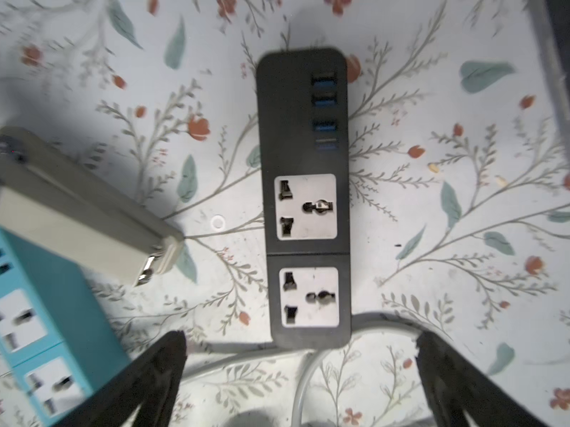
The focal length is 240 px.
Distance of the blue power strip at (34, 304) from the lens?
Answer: Roughly 155 mm.
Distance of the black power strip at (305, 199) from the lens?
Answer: Roughly 134 mm.
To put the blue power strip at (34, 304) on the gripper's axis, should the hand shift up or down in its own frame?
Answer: In gripper coordinates, pointing straight at the blue power strip at (34, 304) requires the gripper to move down.
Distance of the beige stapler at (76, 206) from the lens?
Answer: Roughly 141 mm.
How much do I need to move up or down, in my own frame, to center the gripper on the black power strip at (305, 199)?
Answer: Move 33 mm up.
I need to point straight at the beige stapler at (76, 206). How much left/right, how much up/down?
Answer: Adjust 135 mm to the left and 26 mm up.
